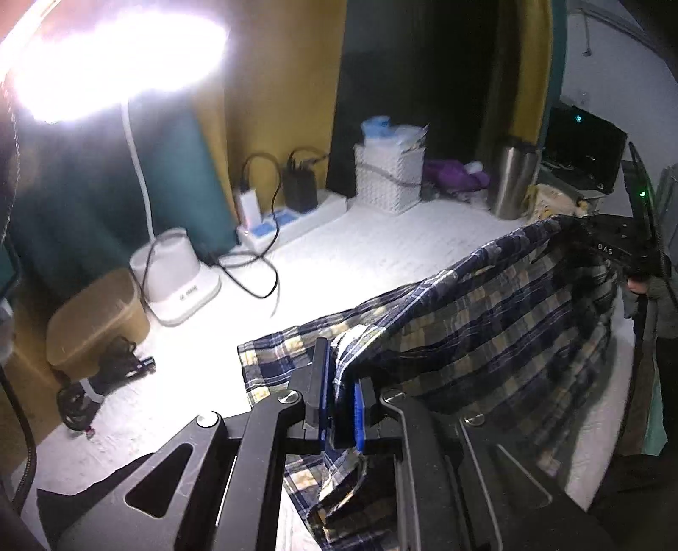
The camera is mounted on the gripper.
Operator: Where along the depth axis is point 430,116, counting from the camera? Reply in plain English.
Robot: In camera coordinates, point 430,116 has a depth of 0.541 m.
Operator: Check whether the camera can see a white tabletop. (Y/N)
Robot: Y.
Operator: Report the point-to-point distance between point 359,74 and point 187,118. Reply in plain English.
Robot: Straight-line distance, point 359,74 to point 187,118: 0.354 m.
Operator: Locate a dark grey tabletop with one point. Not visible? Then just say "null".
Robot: null
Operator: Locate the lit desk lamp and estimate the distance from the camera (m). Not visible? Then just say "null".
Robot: 178,276, 0.299 m
